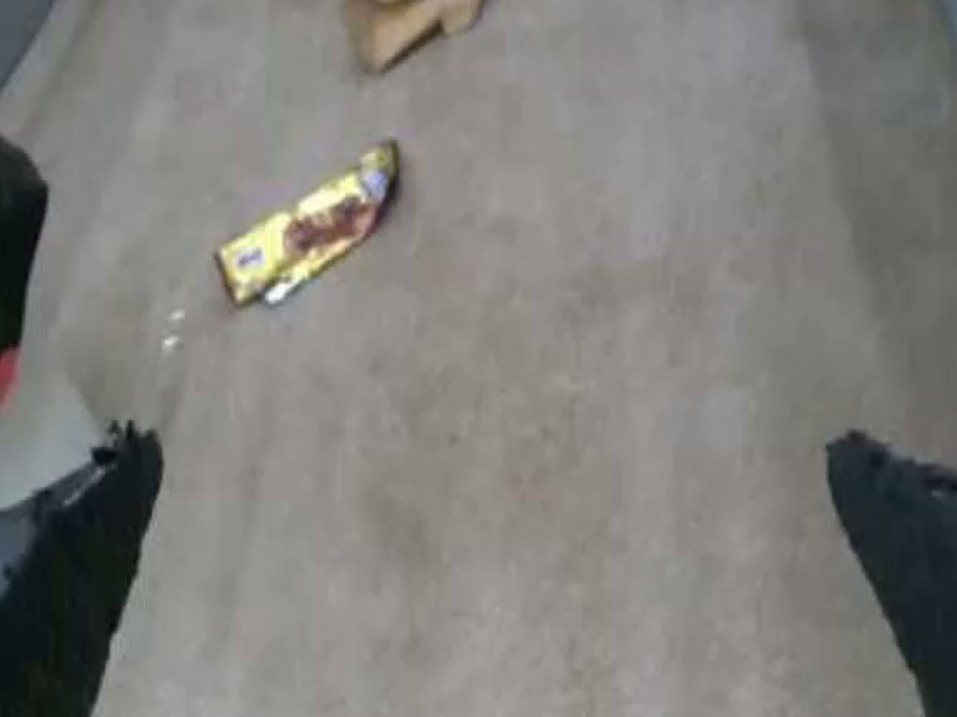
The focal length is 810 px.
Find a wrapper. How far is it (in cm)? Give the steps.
Location: (310, 222)
Edge pixels: (300, 202), (336, 260)
Size in the image = √((336 − 300)² + (260 − 202)²) = 68 px
True size ≈ 6.6 cm
Distance = focal length × true size ÷ size in the image = 810 × 6.6 ÷ 68 = 78.6 cm
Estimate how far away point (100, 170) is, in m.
1.03
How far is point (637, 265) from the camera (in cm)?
66.9
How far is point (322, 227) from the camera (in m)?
0.81
